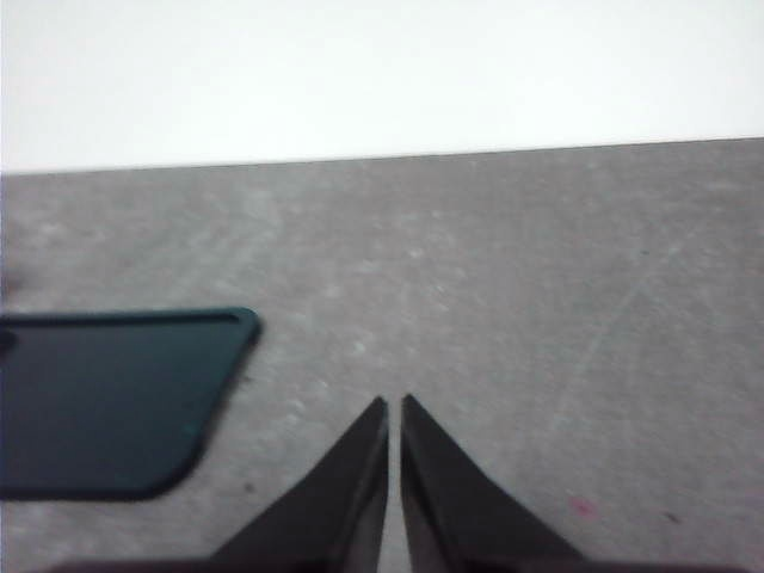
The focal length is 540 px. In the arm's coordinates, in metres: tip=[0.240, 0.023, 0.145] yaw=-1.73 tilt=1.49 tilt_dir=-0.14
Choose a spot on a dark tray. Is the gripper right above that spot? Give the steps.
Dark tray: at (109, 400)
Going straight down, the gripper lands: below the image
Error right in the image: about -0.190 m
Error up in the image: about 0.167 m
Image right, in the arm's axes = (cos(yaw), sin(yaw)) = (cos(-1.73), sin(-1.73)) = (-0.159, -0.987)
Image up, in the arm's axes = (-sin(yaw), cos(yaw)) = (0.987, -0.159)
Move = error right * image right + error up * image up = -0.190 * (-0.159, -0.987) + 0.167 * (0.987, -0.159) = (0.195, 0.161) m
Target = tip + move = (0.240, 0.023) + (0.195, 0.161) = (0.435, 0.184) m
Distance to move = sqrt(0.195^2 + 0.161^2) = 0.253 m
Lined up (within 0.02 m)? 0.253 >= 0.02, so no
